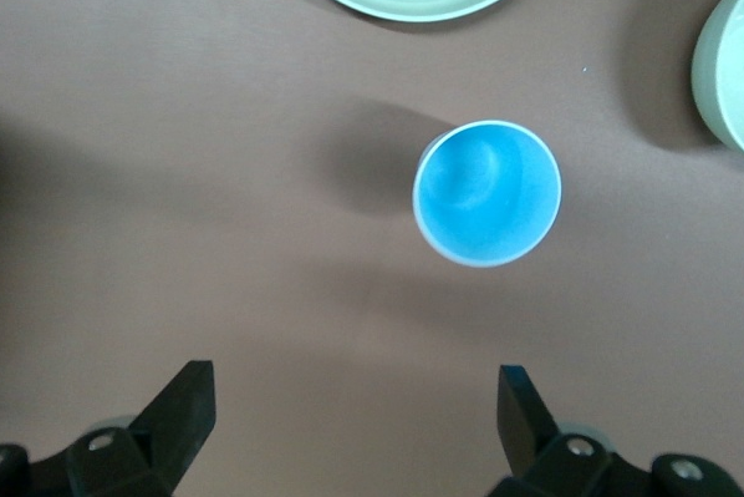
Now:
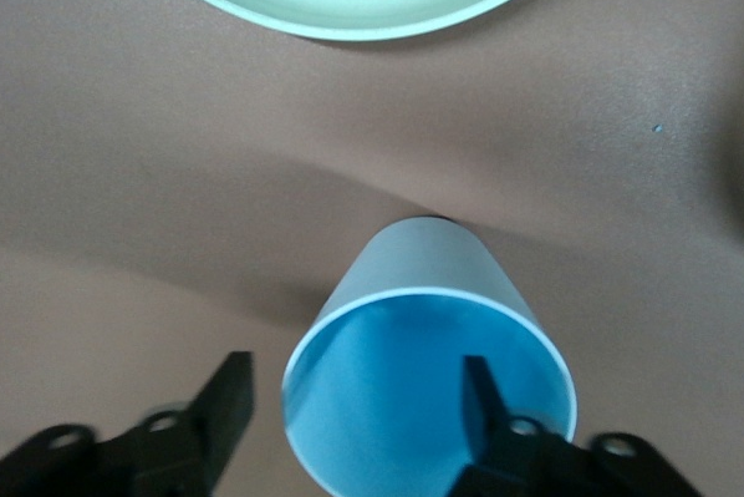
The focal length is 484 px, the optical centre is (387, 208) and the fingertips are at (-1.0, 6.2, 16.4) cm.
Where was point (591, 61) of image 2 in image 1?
[542, 33]
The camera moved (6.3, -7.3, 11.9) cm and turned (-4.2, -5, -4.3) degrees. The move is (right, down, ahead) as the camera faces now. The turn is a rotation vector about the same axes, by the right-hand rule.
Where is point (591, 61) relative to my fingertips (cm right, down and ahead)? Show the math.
Match in image 1: (542, 33)
Lens distortion: small
Corrected for the turn = (542, 33) rotated by (4.2, 5, 4.3) degrees = (611, 0)
Parallax in y = 0 - 61 = -61 px
Pixels from centre = 0 - 208 = -208 px
Depth = (focal length * move down - pixels from centre * move ahead) / parallax = (484 * (-7.3) - (-208) * 11.9) / (-61) = (-3533.2 - (-2475.2)) / (-61) = -1058 / (-61) = 17.3 cm
Right of the camera = (x - centre x) * depth / focal length = (591 - 387) * 17.3 / 484 = 7.3 cm
Down from the camera = (y - centre y) * depth / focal length = (61 - 208) * 17.3 / 484 = -5.3 cm
Offset = (right, down, depth) - fingertips = (7.3, -5.3, 17.3) - (-1.0, 6.2, 16.4) = (8.3, -11.5, 0.9) cm
Would the fingertips close on that exact spot? no
